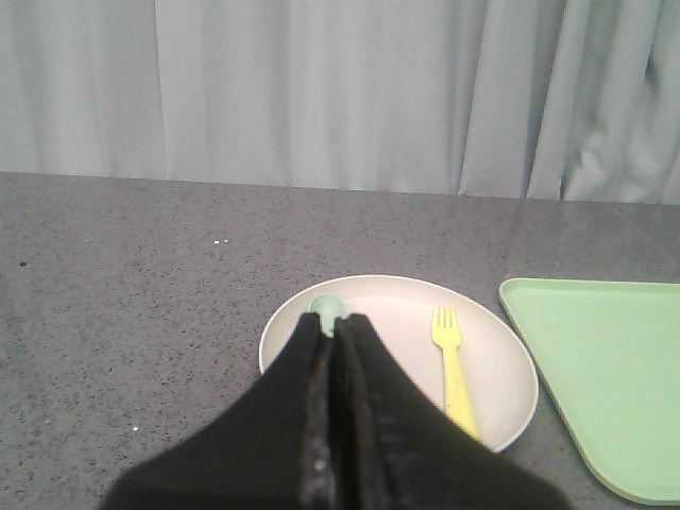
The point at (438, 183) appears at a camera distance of 31 inches.
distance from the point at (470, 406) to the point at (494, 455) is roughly 14 inches
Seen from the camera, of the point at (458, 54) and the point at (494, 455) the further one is the point at (458, 54).
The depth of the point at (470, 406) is 16 inches.
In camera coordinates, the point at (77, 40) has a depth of 27 inches.
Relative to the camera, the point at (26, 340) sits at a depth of 18 inches.
